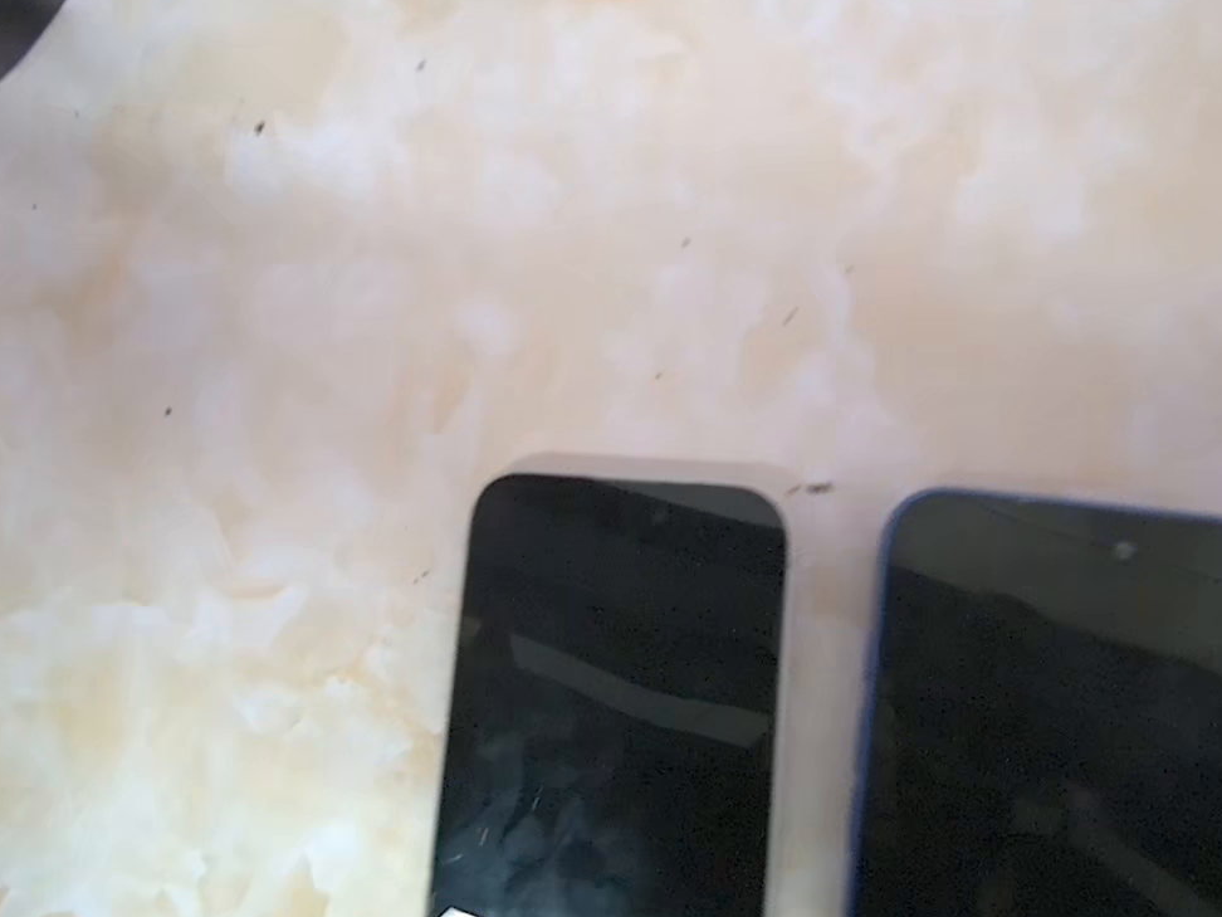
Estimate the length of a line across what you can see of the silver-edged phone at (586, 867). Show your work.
True size ~ 7.0 cm
Opposite edges: (433, 852), (765, 886)
Apparent size = sqrt((765 - 433)**2 + (886 - 852)**2) = 334 px
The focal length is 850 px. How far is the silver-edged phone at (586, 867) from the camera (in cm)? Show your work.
Distance = focal length * true size / apparent size = 850 * 7.0 / 334 = 17.8 cm
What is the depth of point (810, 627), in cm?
17.9
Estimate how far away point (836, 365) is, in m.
0.18
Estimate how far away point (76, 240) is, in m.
0.23
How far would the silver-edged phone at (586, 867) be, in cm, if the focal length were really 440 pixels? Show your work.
Distance = focal length * true size / apparent size = 440 * 7.0 / 334 = 9.2 cm
